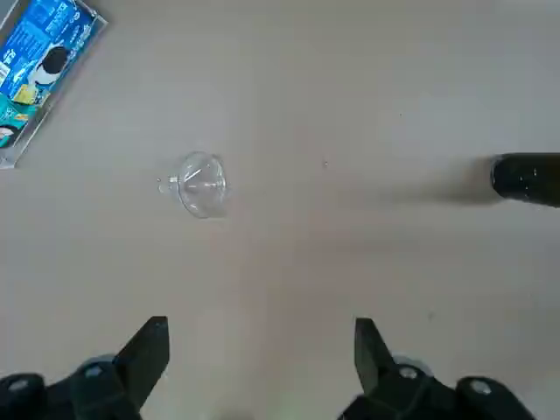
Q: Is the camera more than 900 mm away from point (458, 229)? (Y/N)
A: N
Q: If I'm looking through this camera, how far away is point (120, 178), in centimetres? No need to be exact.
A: 62 cm
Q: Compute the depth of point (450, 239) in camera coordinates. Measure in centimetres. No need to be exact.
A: 65 cm
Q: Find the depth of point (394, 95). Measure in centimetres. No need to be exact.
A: 61 cm
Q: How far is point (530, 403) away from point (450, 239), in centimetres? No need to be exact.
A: 42 cm
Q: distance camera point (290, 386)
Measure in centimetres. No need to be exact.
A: 70 cm
